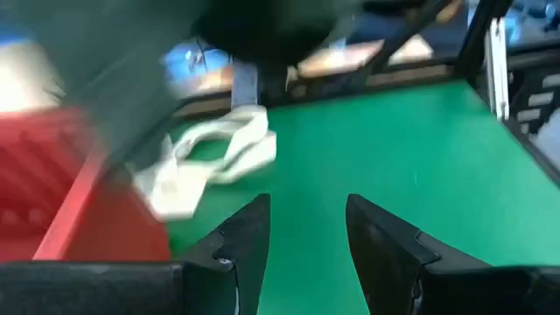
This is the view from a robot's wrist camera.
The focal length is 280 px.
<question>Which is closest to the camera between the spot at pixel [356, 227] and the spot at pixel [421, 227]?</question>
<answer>The spot at pixel [356, 227]</answer>
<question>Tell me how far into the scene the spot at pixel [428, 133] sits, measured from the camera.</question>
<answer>45.6 cm</answer>
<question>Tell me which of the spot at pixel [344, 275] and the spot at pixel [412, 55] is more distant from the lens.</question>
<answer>The spot at pixel [412, 55]</answer>
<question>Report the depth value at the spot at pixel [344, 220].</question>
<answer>37.8 cm</answer>
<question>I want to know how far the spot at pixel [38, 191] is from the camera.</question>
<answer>31.0 cm</answer>
